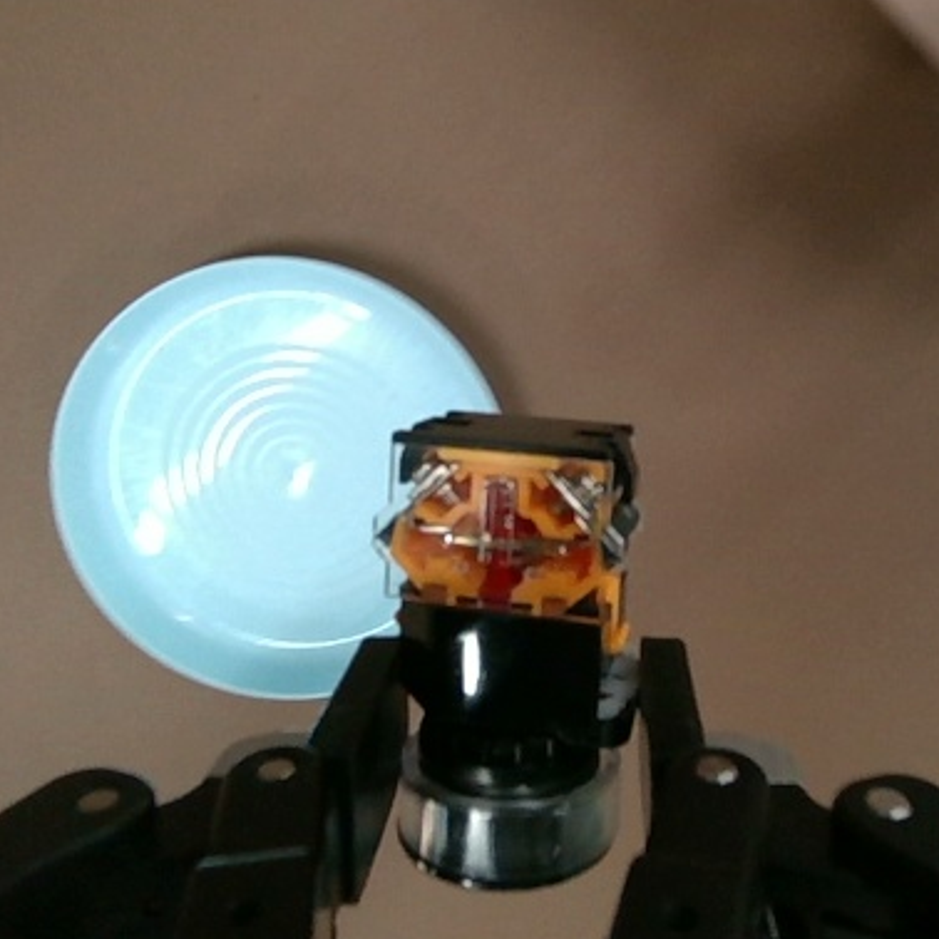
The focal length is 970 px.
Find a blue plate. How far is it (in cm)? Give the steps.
Location: (232, 413)
Opposite edges: (158, 659), (341, 267)
Size in pixels = √((341 - 158)² + (659 - 267)²) = 433 px
Real size ≈ 18.2 cm
Depth = focal length · real size / size in pixels = 970 · 18.2 / 433 = 40.8 cm
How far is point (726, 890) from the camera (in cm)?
8.9
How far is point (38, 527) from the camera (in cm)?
40.6
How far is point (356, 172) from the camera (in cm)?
38.5
